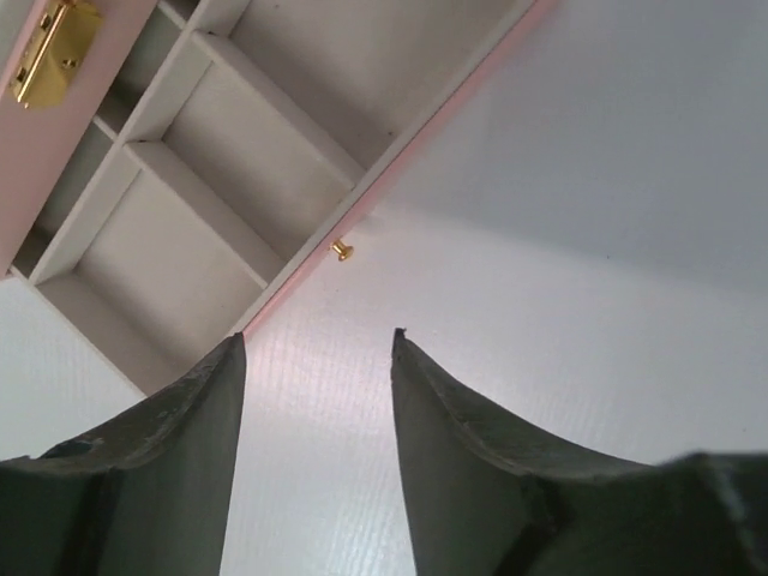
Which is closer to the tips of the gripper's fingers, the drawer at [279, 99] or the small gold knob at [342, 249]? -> small gold knob
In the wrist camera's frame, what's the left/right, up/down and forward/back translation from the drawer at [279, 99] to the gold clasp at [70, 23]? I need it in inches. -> 2.3 left, 0.3 up, 1.7 back
